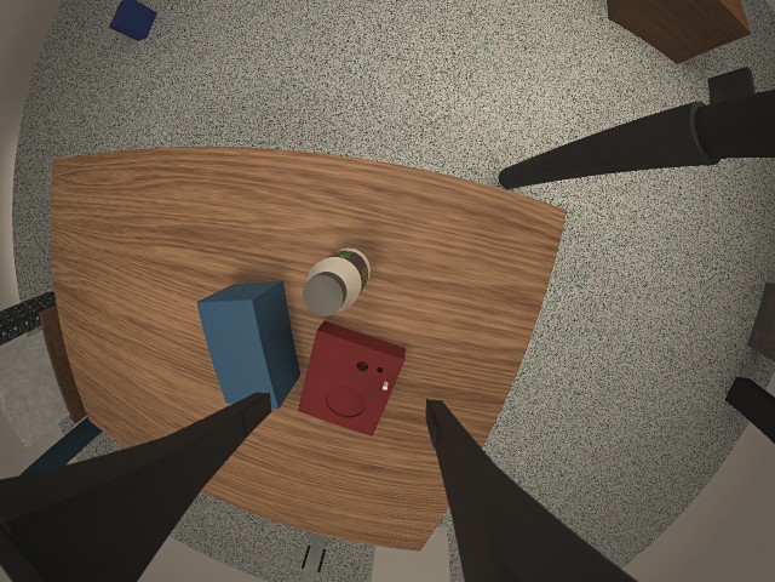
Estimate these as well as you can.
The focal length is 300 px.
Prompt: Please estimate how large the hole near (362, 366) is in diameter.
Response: 0.5 inches

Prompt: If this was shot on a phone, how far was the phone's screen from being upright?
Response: 74°

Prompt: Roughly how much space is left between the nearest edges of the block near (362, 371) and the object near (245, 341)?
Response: 0.4 inches

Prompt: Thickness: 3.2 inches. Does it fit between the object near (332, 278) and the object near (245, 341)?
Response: no

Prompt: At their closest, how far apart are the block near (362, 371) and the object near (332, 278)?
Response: 1.5 inches

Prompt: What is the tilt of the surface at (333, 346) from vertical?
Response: 90°

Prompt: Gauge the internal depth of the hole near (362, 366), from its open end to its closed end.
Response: 0.5 inches

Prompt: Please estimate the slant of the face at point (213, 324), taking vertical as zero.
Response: 90°

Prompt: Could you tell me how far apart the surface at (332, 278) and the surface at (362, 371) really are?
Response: 5.1 inches

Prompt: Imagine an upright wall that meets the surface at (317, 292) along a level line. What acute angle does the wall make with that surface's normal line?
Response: 0°

